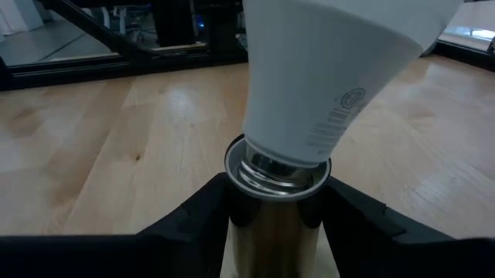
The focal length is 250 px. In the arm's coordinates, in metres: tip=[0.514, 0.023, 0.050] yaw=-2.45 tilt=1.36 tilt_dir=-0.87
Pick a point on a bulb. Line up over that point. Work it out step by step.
Bulb: at (339, 69)
Spot straight below the gripper: (273, 262)
Gap right in the image ~ 0.014 m
Gap up in the image ~ -0.024 m (measured in the arm's xy plane; from this camera angle, the point appears above the landing spot)
Image right, in the arm's axes = (cos(yaw), sin(yaw)) = (cos(-2.45), sin(-2.45)) = (-0.770, -0.638)
Image up, in the arm's axes = (-sin(yaw), cos(yaw)) = (0.638, -0.770)
Move = gap right * image right + gap up * image up = 0.014 * (-0.770, -0.638) + (-0.024) * (0.638, -0.770) = (-0.026, 0.010) m
New position = tip + move = (0.514, 0.023) + (-0.026, 0.010) = (0.488, 0.033) m
Distance to move = sqrt((-0.026)**2 + 0.010**2) = 0.028 m
Lined up before moving (within 0.02 m)? 0.028 >= 0.02, so no
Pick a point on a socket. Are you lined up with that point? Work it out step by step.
Socket: at (275, 224)
Spot straight below the gripper: (273, 262)
Gap right in the image ~ -0.001 m
Gap up in the image ~ -0.026 m (measured in the arm's xy plane; from this camera angle, the point appears above the landing spot)
Image right, in the arm's axes = (cos(yaw), sin(yaw)) = (cos(-2.45), sin(-2.45)) = (-0.770, -0.638)
Image up, in the arm's axes = (-sin(yaw), cos(yaw)) = (0.638, -0.770)
Move = gap right * image right + gap up * image up = -0.001 * (-0.770, -0.638) + (-0.026) * (0.638, -0.770) = (-0.016, 0.021) m
New position = tip + move = (0.514, 0.023) + (-0.016, 0.021) = (0.498, 0.044) m
Distance to move = sqrt((-0.016)**2 + 0.021**2) = 0.026 m
Lined up (within 0.02 m)? 0.026 >= 0.02, so no
